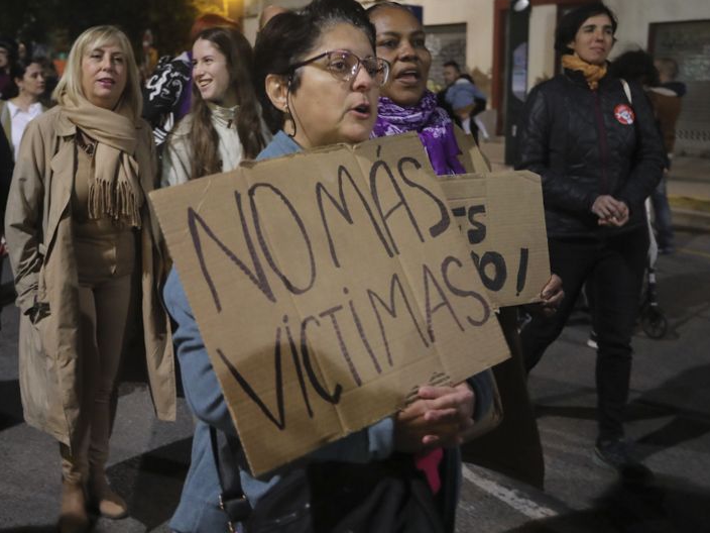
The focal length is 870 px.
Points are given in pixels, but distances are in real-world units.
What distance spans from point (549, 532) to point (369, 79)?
7.64ft

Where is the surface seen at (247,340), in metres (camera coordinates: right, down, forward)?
(-0.18, 0.12, 1.45)

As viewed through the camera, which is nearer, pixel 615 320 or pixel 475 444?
pixel 475 444

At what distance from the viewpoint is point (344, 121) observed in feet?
5.97

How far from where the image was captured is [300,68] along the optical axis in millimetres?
1847

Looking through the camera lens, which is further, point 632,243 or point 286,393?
point 632,243

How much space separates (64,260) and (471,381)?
79.5 inches

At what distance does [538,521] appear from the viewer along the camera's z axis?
3.57 m

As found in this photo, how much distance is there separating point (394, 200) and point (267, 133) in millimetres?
2441

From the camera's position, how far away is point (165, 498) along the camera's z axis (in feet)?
12.6

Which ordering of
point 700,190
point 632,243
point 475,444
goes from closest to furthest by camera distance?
point 475,444 < point 632,243 < point 700,190

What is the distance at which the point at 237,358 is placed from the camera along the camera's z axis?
144 cm

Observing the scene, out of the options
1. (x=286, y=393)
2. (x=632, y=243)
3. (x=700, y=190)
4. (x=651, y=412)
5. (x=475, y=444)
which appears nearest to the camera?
(x=286, y=393)

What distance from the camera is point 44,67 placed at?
25.0 ft

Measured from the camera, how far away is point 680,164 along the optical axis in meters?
16.3

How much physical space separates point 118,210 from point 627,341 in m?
2.31

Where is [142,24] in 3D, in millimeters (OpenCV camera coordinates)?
(-8374, -9524, 34074)

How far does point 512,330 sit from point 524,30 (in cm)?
1400

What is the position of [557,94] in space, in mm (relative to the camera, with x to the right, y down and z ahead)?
(924, -786, 3979)

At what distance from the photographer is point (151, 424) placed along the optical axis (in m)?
4.73

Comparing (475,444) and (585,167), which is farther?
(585,167)

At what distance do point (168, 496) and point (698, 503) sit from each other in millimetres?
2309

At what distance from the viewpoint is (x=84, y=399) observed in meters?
3.52
